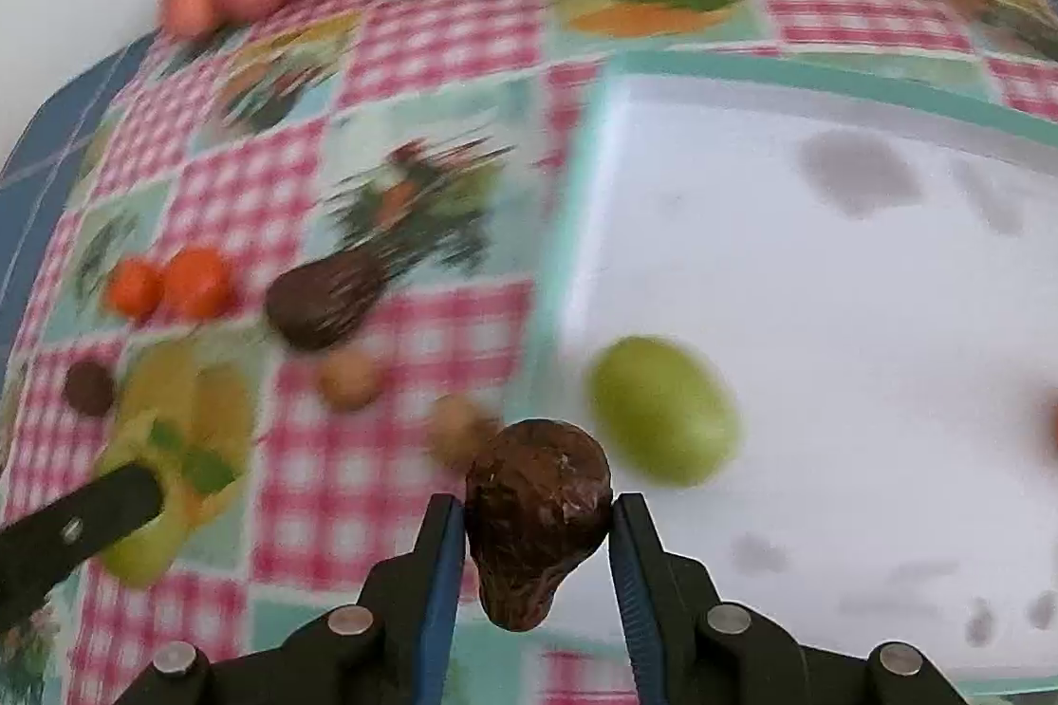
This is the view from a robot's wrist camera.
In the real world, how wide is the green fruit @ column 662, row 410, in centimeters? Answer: 4.9 centimeters, roughly.
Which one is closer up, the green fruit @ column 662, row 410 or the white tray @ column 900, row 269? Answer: The closer one is the green fruit.
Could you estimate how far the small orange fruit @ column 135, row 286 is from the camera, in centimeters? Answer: The depth is 26.2 centimeters.
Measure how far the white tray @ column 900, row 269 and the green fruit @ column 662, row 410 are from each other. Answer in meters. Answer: About 0.123 meters apart.
